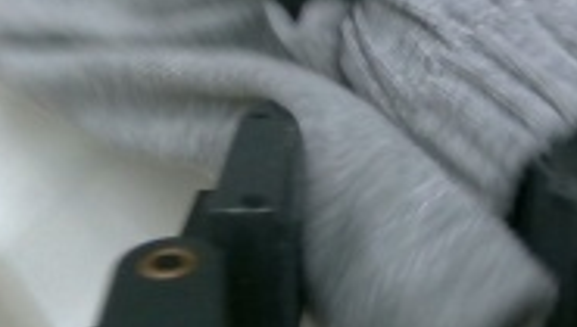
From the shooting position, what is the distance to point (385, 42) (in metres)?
0.13

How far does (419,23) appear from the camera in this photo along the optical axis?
4.97 inches

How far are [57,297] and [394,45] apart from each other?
0.11 meters

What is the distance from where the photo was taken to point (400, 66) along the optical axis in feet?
0.40

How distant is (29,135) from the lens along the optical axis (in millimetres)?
203

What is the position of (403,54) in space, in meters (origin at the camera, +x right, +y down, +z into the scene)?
(0.022, -0.020, 0.123)

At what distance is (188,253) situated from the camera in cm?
7.0

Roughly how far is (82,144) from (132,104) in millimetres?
45

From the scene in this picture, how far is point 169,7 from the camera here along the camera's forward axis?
0.18 meters

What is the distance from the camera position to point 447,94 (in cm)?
10.6

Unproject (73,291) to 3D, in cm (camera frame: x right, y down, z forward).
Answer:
(-5.6, 3.3, 18.5)

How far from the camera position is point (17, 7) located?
0.20m

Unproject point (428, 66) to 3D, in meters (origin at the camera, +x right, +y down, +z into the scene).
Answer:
(0.025, -0.017, 0.116)

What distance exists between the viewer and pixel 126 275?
6.8 centimetres
